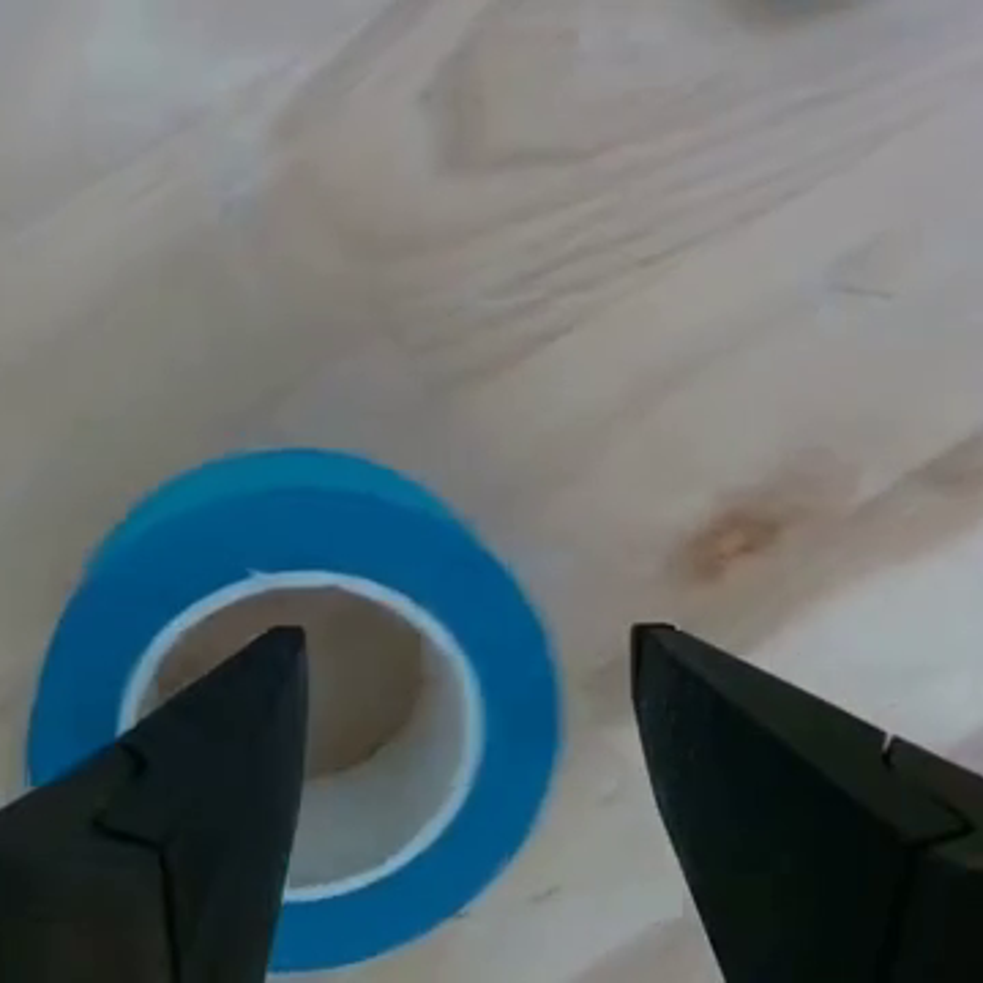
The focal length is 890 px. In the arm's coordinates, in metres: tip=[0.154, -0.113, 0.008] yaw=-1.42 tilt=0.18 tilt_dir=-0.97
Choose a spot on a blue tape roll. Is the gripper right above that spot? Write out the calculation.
Blue tape roll: at (277, 509)
Going straight down, the gripper lands at: (465, 654)
Error right in the picture ≈ -0.022 m
Error up in the picture ≈ 0.022 m
Picture right, in the arm's axes = (cos(yaw), sin(yaw)) = (cos(-1.42), sin(-1.42)) = (0.150, -0.989)
Picture up, in the arm's axes = (-sin(yaw), cos(yaw)) = (0.989, 0.150)
Move = error right · picture right + error up · picture up = -0.022 · (0.150, -0.989) + 0.022 · (0.989, 0.150) = (0.018, 0.025) m
New position = tip + move = (0.154, -0.113) + (0.018, 0.025) = (0.172, -0.088) m
Distance to move = √(0.018² + 0.025²) = 0.031 m
Lined up (within 0.02 m)? 0.031 ≥ 0.02, so no
